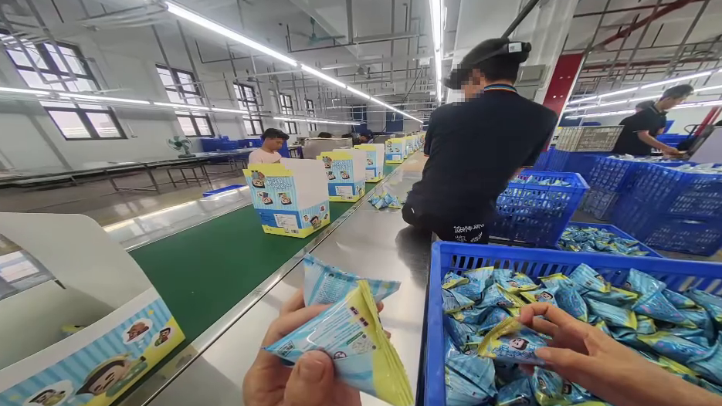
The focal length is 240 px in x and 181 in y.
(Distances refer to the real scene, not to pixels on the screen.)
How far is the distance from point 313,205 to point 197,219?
723 millimetres

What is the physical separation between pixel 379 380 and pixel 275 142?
2.442m

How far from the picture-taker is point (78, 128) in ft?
15.008

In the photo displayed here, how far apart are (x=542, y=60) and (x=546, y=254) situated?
6.996ft

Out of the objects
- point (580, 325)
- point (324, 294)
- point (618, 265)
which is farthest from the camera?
point (618, 265)

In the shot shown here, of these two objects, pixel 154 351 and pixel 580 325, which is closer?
pixel 580 325

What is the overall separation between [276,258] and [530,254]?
850 mm

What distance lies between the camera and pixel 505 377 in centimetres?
36.1

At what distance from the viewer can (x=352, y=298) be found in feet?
0.431

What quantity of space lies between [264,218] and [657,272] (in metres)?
1.102

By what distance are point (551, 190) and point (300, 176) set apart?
1.089 m

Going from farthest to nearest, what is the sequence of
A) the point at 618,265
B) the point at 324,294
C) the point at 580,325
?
the point at 618,265
the point at 580,325
the point at 324,294

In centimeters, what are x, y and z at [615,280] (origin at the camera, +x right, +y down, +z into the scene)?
(54.9, 22.3, 50.0)

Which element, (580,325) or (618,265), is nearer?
(580,325)

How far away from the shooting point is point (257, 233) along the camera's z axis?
109.9cm

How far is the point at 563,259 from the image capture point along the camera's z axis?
20.22 inches

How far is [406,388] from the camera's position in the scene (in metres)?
0.101

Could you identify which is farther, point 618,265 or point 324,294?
point 618,265

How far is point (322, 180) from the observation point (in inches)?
37.34

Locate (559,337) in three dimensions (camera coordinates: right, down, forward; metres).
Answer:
(0.222, 0.200, 0.252)

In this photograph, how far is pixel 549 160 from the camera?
11.197 feet

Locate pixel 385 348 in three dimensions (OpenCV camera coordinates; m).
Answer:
(0.012, 0.098, 0.113)

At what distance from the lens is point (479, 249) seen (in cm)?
55.2
